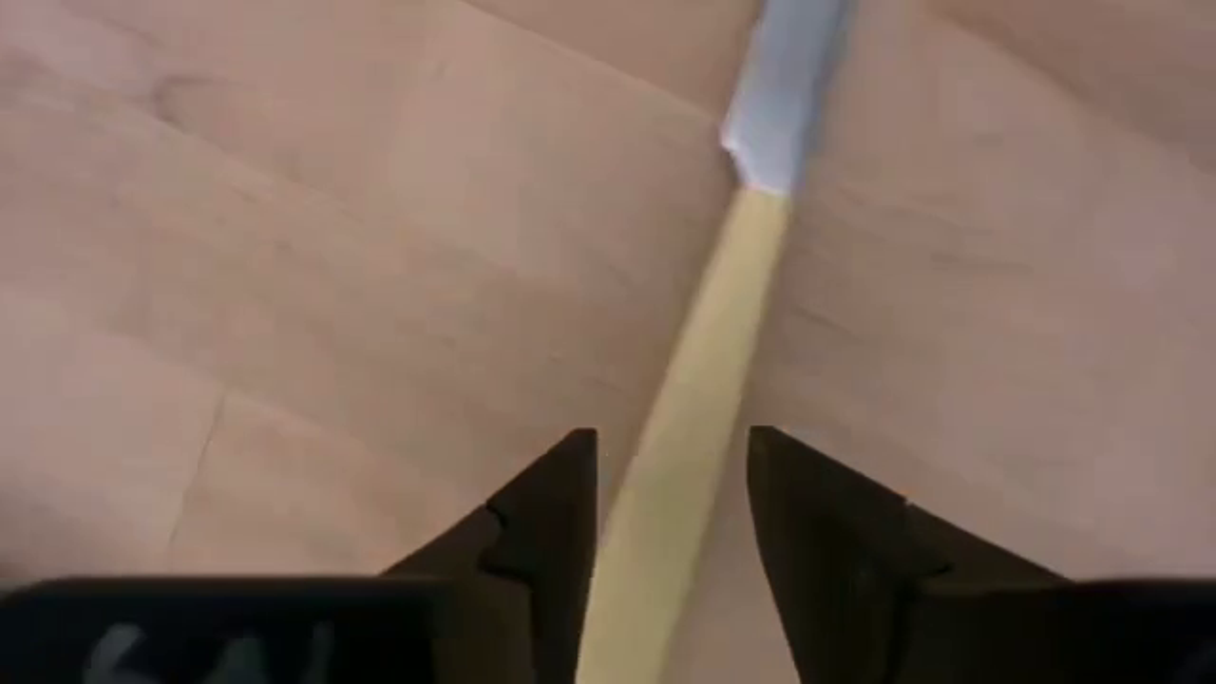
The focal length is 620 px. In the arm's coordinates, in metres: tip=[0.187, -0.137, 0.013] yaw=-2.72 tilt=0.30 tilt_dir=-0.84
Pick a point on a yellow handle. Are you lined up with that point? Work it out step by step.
Yellow handle: pixel (707, 361)
Spot straight below the gripper: (670, 424)
Offset right in the picture ~ 0.008 m
Offset up in the picture ~ 0.014 m
Picture right, in the arm's axes = (cos(yaw), sin(yaw)) = (cos(-2.72), sin(-2.72)) = (-0.912, -0.409)
Picture up, in the arm's axes = (-sin(yaw), cos(yaw)) = (0.409, -0.912)
Move = offset right * picture right + offset up * picture up = 0.008 * (-0.912, -0.409) + 0.014 * (0.409, -0.912) = (-0.002, -0.016) m
Goal = tip + move = (0.187, -0.137) + (-0.002, -0.016) = (0.185, -0.153) m
Length of the move = sqrt((-0.002)**2 + (-0.016)**2) = 0.016 m
Lined up (within 0.02 m)? 0.016 < 0.02, so yes
